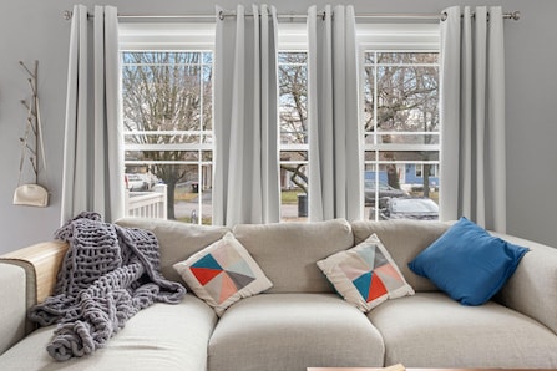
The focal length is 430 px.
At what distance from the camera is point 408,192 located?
2906 millimetres

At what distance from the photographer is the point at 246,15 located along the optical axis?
2726mm

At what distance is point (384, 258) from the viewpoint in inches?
89.3

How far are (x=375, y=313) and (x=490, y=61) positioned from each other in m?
1.77

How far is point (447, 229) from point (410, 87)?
1.01 metres

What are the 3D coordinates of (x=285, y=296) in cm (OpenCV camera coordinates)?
(4, 58, 222)

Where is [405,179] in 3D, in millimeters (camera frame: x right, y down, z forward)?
(868, -38, 2906)

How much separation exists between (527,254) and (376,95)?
1.36 m

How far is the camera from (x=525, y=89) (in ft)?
9.27

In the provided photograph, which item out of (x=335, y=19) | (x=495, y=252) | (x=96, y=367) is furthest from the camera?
(x=335, y=19)

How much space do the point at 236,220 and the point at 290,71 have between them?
1.06 m

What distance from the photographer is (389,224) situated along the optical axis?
250 cm

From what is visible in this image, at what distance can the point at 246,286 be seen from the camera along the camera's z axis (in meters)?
2.22

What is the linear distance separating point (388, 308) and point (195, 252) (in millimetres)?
1062

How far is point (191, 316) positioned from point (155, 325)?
0.21 meters

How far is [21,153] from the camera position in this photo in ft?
9.13

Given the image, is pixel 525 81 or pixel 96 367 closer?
pixel 96 367

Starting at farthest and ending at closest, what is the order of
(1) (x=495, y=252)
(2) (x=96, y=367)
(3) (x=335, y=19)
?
(3) (x=335, y=19), (1) (x=495, y=252), (2) (x=96, y=367)

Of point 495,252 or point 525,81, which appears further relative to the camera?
point 525,81

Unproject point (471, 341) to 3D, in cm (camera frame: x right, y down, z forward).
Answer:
(79, 64, 175)

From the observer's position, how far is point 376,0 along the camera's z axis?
2800 millimetres

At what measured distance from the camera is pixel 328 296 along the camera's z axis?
7.33 feet

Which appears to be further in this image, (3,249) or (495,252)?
(3,249)
